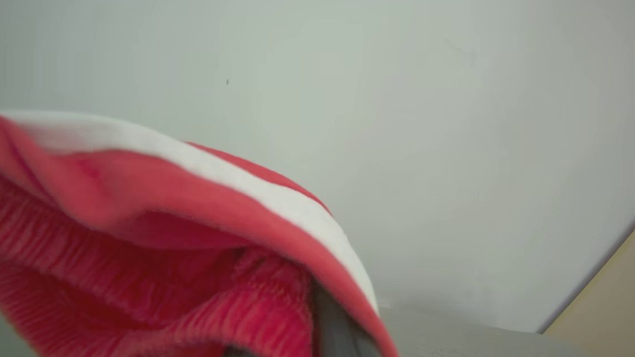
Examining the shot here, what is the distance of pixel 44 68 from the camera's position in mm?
431

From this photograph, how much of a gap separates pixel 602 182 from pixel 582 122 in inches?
9.13

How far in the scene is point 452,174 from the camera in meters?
0.65

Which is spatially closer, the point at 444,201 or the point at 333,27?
the point at 333,27

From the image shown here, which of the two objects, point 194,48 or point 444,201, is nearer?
point 194,48

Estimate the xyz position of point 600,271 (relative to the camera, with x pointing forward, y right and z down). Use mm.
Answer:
(895, 970, 315)

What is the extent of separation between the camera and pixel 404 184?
0.64 meters

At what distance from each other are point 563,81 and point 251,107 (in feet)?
2.25

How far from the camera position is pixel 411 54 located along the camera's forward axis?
1.800 feet

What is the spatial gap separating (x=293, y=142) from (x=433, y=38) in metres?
0.33

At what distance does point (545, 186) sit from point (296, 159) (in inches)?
25.90

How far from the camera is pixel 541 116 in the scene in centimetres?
64.8

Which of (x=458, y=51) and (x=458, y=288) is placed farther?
(x=458, y=288)

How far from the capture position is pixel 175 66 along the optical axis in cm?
47.4

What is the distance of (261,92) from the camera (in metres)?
0.52

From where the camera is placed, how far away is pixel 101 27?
433mm

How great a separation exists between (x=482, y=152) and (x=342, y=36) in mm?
409

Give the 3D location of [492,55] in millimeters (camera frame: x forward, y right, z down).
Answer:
(580, 352, -247)

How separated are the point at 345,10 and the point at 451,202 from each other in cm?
48.1

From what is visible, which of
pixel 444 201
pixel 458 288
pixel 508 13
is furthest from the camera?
pixel 458 288

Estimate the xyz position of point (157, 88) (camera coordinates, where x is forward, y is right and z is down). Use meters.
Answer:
(0.478, -0.279, -0.156)

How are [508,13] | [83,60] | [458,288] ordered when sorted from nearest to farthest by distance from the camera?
1. [83,60]
2. [508,13]
3. [458,288]

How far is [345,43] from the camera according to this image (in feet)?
1.70
